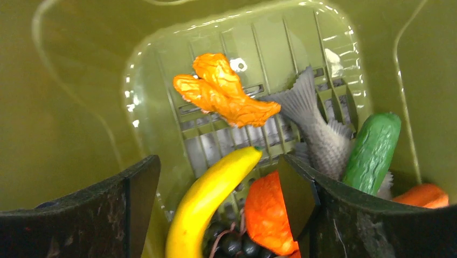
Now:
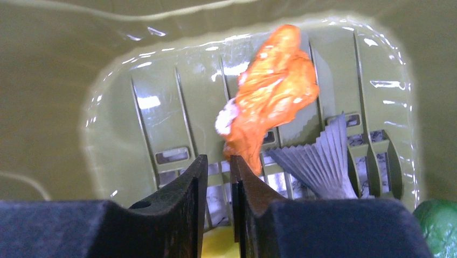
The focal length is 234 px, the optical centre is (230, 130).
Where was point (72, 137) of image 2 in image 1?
[117, 97]
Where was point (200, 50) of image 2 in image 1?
[205, 28]
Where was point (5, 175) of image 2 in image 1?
[90, 111]
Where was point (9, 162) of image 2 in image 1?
[91, 103]
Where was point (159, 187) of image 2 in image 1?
[182, 133]
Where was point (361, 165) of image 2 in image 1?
[328, 104]
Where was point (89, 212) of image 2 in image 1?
on the gripper
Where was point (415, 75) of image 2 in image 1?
[358, 36]
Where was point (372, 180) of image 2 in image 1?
[336, 114]
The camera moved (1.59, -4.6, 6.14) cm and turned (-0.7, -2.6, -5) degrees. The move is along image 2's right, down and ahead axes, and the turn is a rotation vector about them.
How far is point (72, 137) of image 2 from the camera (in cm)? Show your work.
Same point in image 1: (117, 97)
Lens distortion: small
With the camera's turn undone = (117, 97) rotated by (0.7, 2.6, 5) degrees = (133, 86)
Disparity in x = 133 - 72 = 61 px
Pixels from centre = 133 - 230 = -97 px
Depth = (focal length * move right - pixels from centre * move ahead) / disparity = (234 * 1.59 - (-97) * 6.14) / 61 = (372.06 - (-595.58)) / 61 = 967.64 / 61 = 15.9 cm
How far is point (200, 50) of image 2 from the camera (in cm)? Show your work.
Same point in image 1: (205, 28)
Lens distortion: small
With the camera's turn undone = (205, 28) rotated by (0.7, 2.6, 5) degrees = (225, 24)
Disparity in y = 24 - 50 = -26 px
Pixels from centre = 24 - 130 = -106 px
Depth = (focal length * move down - pixels from centre * move ahead) / disparity = (234 * (-4.6) - (-106) * 6.14) / (-26) = (-1076.4 - (-650.84)) / (-26) = -425.56 / (-26) = 16.4 cm
